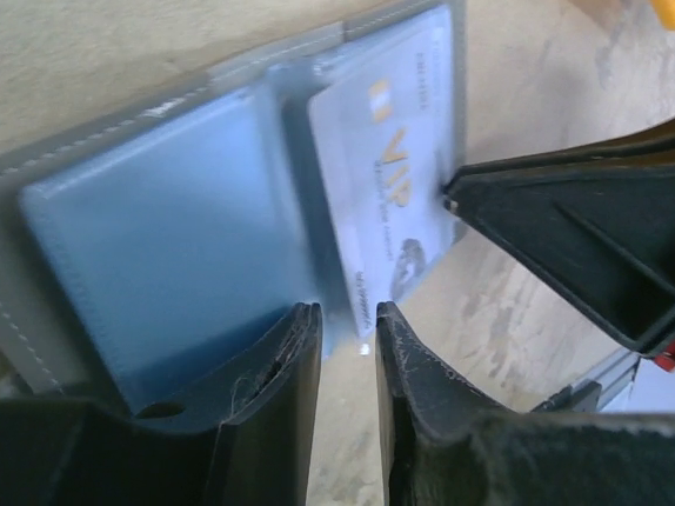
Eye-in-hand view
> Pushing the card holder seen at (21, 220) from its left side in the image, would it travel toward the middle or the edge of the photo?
the middle
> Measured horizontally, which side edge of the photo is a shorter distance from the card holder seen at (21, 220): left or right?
left
